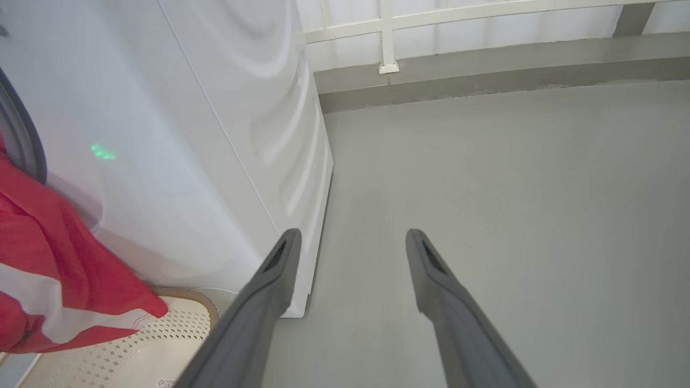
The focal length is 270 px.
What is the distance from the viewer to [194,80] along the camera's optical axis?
209 millimetres

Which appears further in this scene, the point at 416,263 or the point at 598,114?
the point at 598,114

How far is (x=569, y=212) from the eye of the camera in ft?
1.71

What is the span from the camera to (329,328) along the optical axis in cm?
44.3

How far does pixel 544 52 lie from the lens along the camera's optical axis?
93.5 centimetres

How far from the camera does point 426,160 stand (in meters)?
0.72

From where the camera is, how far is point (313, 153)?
0.56 metres

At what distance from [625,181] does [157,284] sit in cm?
91.4

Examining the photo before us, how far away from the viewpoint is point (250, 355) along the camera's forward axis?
0.200ft

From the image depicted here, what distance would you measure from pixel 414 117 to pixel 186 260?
81.8cm

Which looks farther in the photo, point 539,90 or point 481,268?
point 539,90

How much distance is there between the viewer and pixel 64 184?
0.27 m

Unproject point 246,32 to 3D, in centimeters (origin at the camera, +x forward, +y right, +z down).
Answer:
(29.5, -11.4, -21.3)

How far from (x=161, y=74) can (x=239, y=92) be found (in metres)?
0.11

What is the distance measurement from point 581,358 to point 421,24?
1060mm

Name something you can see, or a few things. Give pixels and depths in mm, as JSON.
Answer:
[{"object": "white railing", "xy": [388, 32], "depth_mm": 941}, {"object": "grey skirting", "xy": [485, 76], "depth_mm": 884}]

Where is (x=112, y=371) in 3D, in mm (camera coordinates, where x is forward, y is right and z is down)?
(435, -403, 266)

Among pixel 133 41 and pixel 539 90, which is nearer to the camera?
pixel 133 41
